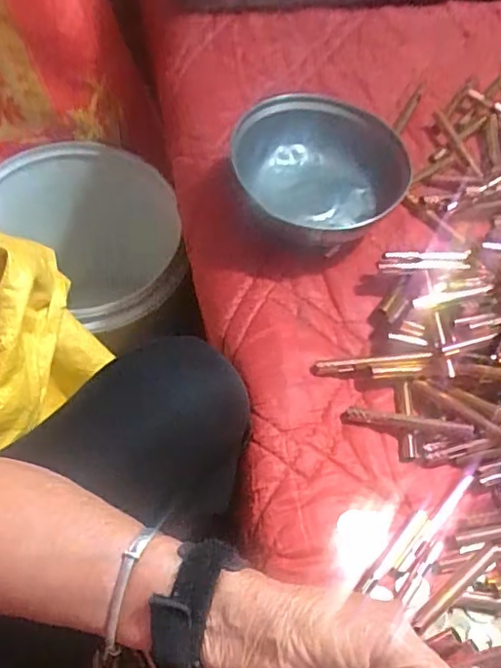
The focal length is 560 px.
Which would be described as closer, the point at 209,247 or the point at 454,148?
the point at 209,247

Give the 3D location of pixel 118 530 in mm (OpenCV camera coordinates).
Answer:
(-71, 107, 289)

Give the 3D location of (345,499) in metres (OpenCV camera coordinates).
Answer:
(0.066, 0.116, 0.369)

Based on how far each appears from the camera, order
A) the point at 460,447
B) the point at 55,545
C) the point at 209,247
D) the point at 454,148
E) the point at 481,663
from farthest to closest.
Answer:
the point at 454,148
the point at 209,247
the point at 460,447
the point at 55,545
the point at 481,663

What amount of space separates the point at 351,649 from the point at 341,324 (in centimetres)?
26.9

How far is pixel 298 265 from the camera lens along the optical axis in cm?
47.0

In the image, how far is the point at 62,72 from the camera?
780mm

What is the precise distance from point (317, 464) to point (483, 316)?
0.167 m

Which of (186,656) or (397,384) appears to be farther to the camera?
(397,384)

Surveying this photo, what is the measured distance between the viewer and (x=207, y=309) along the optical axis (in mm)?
475

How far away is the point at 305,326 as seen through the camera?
1.469 feet

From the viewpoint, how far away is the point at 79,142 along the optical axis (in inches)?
32.63

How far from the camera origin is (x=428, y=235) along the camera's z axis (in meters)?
0.510

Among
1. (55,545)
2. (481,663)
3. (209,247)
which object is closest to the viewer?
(481,663)

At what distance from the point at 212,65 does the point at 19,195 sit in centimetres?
38.4

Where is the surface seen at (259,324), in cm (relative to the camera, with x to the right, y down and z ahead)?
(0.8, -0.3, 44.5)

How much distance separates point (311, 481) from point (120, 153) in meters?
0.616

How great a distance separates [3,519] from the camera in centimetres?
28.4

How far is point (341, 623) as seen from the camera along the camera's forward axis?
238mm

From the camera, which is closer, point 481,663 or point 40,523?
point 481,663

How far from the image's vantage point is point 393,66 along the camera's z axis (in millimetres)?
618

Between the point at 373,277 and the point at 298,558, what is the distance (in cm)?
23.7

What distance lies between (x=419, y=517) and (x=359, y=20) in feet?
1.752
